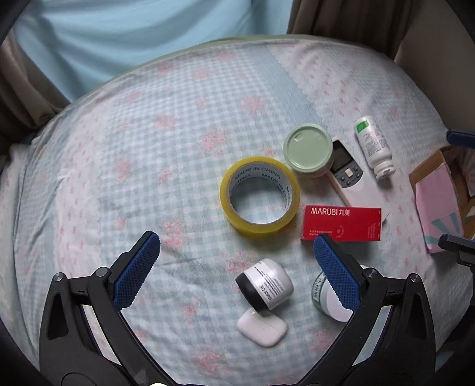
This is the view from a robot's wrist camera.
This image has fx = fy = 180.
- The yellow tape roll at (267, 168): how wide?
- Looks like 9.5 centimetres.
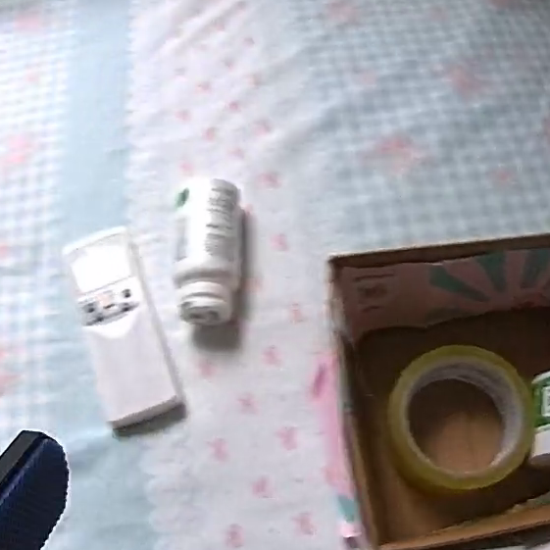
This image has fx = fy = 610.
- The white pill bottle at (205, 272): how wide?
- Looks like 5.0 centimetres.
